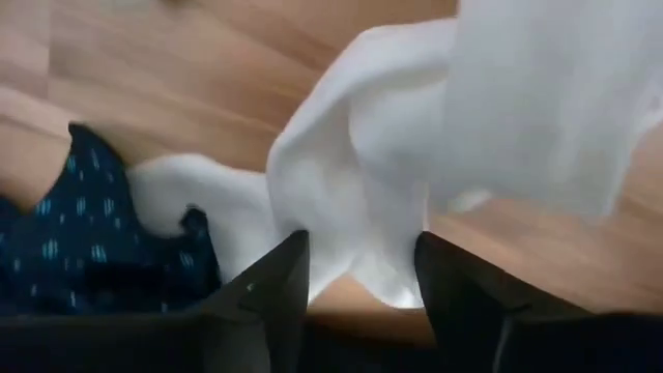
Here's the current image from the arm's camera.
the navy cloth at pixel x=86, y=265 up/down offset (gripper frame) (meters; use signs: + is up)	-0.005
the navy cloth L/R of the gripper	left
